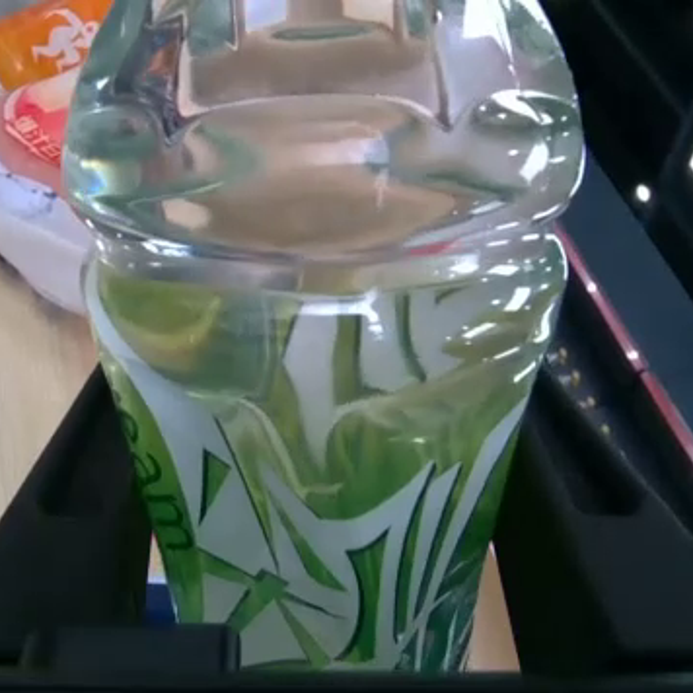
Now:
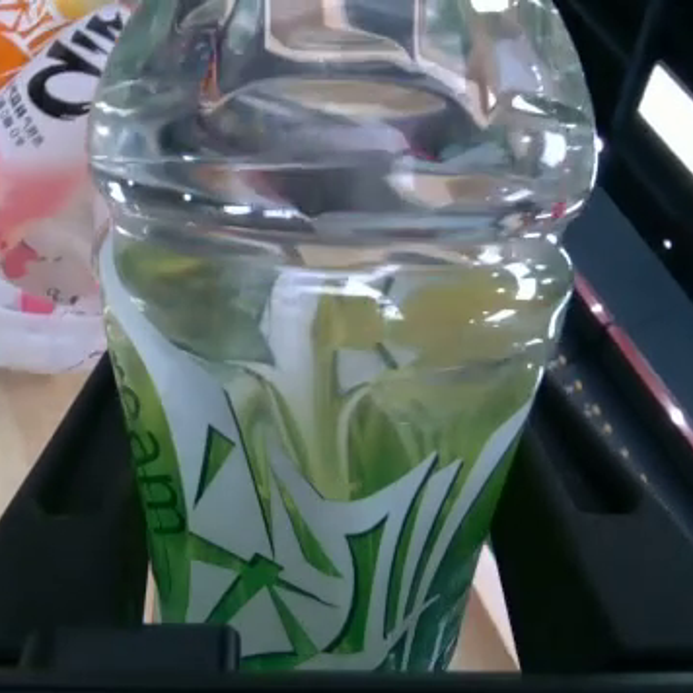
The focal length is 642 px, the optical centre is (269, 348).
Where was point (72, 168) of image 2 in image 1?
hidden
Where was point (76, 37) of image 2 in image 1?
out of view
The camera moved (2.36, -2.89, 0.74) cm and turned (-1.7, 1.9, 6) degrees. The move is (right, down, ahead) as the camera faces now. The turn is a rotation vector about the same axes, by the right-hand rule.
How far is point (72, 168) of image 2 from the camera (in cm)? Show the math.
Match in image 1: hidden, so can't triangulate
Depth ≈ 29.4 cm
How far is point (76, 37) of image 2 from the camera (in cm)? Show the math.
Match in image 1: out of view, so can't triangulate
Depth ≈ 27.8 cm
